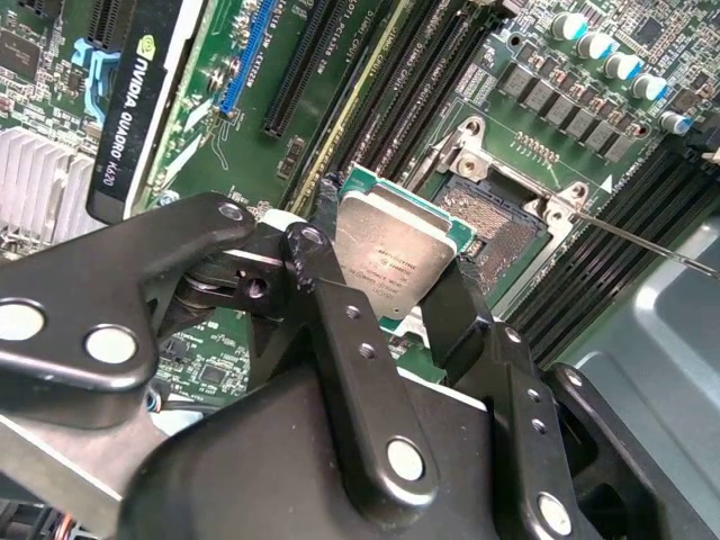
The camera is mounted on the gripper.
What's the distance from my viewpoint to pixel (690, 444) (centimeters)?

17.0 cm

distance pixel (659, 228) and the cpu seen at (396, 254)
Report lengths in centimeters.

13.1 cm

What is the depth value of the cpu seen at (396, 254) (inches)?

5.8 in

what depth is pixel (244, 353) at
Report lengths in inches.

8.9 in

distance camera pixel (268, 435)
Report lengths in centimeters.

6.2 cm

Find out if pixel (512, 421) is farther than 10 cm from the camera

No

